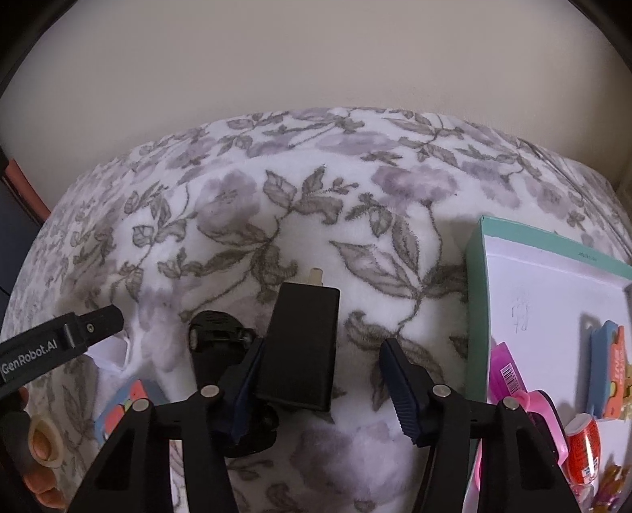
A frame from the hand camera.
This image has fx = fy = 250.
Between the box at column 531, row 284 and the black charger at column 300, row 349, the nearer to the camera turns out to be the black charger.
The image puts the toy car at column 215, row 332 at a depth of 112 millimeters.
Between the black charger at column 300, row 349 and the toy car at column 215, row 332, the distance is 51 millimeters.
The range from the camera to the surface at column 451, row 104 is 245 millimeters.
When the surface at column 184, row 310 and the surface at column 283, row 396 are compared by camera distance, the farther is the surface at column 184, row 310.
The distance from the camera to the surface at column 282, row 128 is 261 millimeters.
